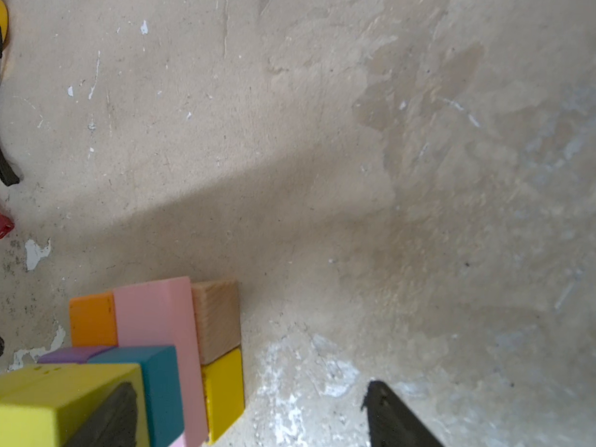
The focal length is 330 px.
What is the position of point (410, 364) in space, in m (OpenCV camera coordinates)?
(0.042, 0.051, 0.136)

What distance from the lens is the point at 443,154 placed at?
0.135 m

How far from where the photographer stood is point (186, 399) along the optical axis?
0.384 feet

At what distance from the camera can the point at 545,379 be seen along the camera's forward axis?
0.124m

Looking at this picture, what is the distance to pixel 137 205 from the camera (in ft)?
0.594

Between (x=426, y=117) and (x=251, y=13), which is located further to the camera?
(x=251, y=13)

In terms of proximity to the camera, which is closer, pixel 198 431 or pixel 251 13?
pixel 198 431

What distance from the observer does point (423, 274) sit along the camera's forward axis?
0.445ft

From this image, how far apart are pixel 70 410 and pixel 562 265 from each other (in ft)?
0.511

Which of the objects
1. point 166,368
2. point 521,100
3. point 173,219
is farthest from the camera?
point 173,219

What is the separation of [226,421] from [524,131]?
15.6cm

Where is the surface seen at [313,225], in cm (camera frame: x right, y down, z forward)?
(0.6, 0.1, 14.9)

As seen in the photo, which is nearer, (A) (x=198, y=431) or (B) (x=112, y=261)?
(A) (x=198, y=431)

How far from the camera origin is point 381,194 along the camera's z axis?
14.1 centimetres

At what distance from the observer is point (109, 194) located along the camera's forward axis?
0.188m

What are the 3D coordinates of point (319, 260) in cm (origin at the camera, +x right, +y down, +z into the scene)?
(0.8, 1.5, 14.7)

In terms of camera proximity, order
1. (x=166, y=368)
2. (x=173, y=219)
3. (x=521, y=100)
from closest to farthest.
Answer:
(x=166, y=368) < (x=521, y=100) < (x=173, y=219)

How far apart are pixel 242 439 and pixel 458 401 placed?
95 mm

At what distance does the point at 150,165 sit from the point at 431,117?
0.144 meters

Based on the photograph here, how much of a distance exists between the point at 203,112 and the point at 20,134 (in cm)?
16.9

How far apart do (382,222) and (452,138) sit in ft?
0.128

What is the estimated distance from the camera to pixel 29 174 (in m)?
0.215

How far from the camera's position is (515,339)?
0.126 m
